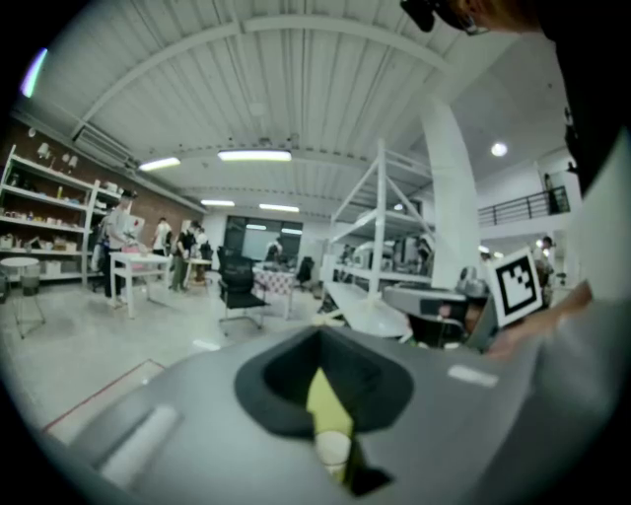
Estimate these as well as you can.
Which one's nearer, the spot at 308,259 or the spot at 365,160?
Answer:
the spot at 365,160
How far is the spot at 428,179 away from the spot at 365,160? A rough figure will do.
Answer:
around 1.6m
Can you see whether the spot at 370,259 or the spot at 318,187 is farther from the camera?
Answer:
the spot at 318,187
Give the depth of the spot at 180,259 relative to the camera. A rough figure will do.
Answer:
around 2.4m
If you stretched a string from the spot at 284,227 straight to the spot at 308,259, how long would it be? A rough figure will do.
Answer:
around 1.3m
Find the depth of the spot at 284,227. A rough figure will do.
Answer:
around 4.9m
Please determine how far apart the spot at 318,187 and the spot at 180,259 are. A rough figure will do.
Answer:
around 3.6m
how far away is the spot at 428,179 from the camera in this shot
A rough figure will do.
Answer:
around 1.0m
